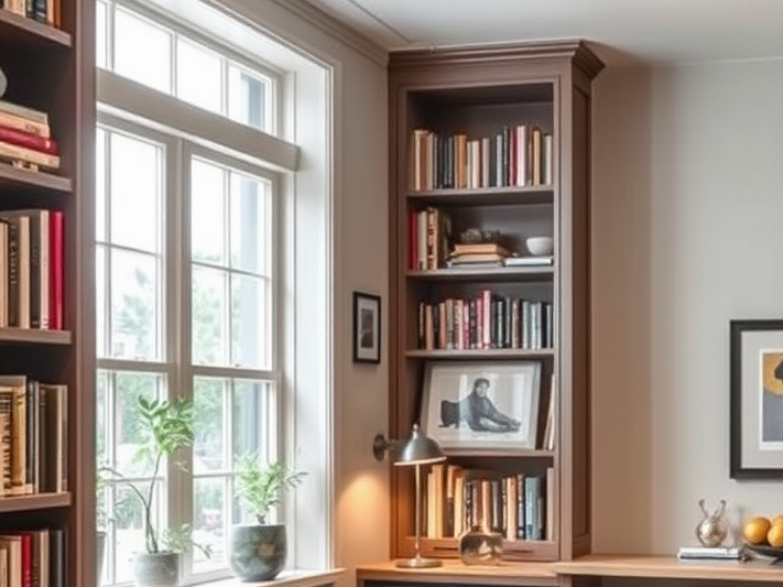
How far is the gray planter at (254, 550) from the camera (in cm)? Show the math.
Opposite edges: (258, 523), (258, 583)
True size ≈ 19.6 cm
Apparent size = 583 − 523 = 60 px
Focal length ≈ 1460 px
Depth = focal length × true size ÷ apparent size = 1460 × 19.6 ÷ 60 = 476.9 cm
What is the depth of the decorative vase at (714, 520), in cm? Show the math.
Opposite edges: (705, 499), (706, 548)
True size ≈ 19.3 cm
Apparent size = √((706 − 705)² + (548 − 499)²) = 49 px
Depth = focal length × true size ÷ apparent size = 1460 × 19.3 ÷ 49 = 575.1 cm
